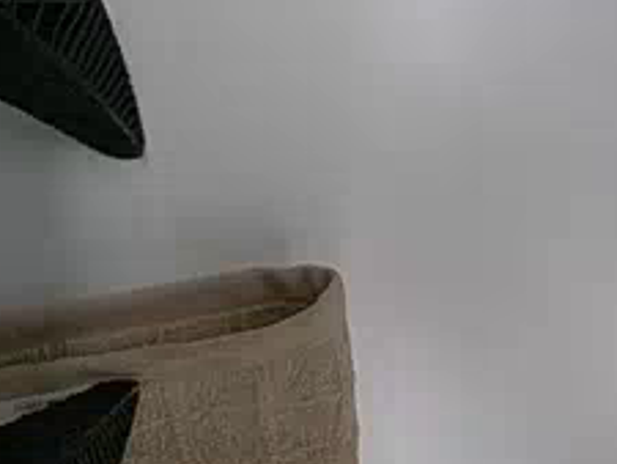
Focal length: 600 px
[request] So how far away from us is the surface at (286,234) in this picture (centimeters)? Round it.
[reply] 22 cm.
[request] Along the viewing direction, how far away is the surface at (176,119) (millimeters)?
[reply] 194 mm.
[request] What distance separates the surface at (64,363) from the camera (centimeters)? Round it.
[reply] 19 cm.
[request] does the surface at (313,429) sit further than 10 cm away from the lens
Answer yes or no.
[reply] Yes.
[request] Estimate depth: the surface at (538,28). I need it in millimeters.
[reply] 265 mm.
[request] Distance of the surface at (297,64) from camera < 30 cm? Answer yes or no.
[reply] Yes.
